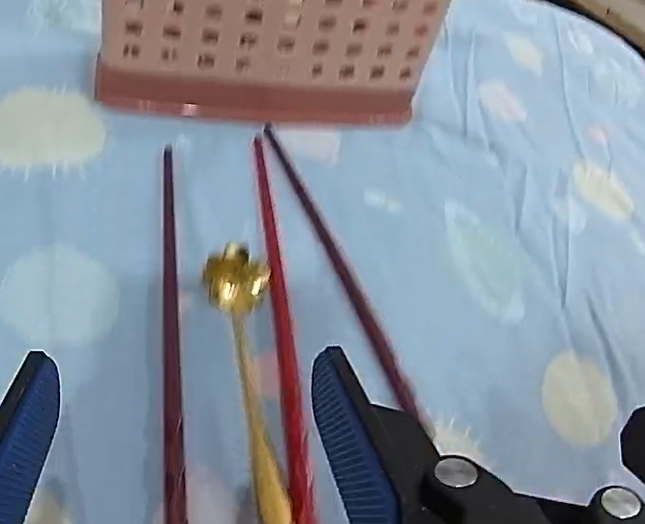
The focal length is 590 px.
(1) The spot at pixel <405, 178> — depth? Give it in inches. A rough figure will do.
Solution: roughly 12 inches
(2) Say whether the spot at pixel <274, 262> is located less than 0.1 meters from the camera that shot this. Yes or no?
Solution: no
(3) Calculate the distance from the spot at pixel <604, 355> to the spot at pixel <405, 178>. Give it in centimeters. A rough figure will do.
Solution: roughly 14 centimeters
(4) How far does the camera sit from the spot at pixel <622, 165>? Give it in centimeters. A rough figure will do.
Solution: roughly 39 centimeters
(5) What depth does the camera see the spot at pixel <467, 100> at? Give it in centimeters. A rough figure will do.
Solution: roughly 38 centimeters
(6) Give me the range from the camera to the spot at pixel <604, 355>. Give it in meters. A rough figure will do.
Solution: roughly 0.27 meters
